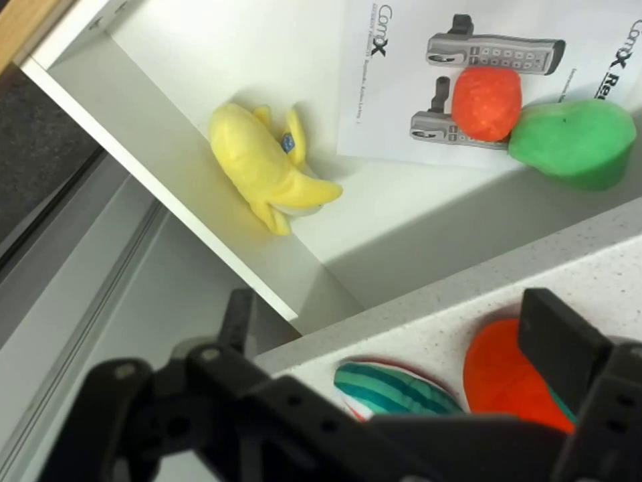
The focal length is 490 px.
Prompt: Find a top drawer. Give the pixel, then the depth in cm.
Response: (180,57), 41.9 cm

Prompt: Need the closer of the point at (523,45) and the countertop near (628,280) to the camera.
Response: The countertop near (628,280).

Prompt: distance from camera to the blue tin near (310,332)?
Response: Can't see any blue tin.

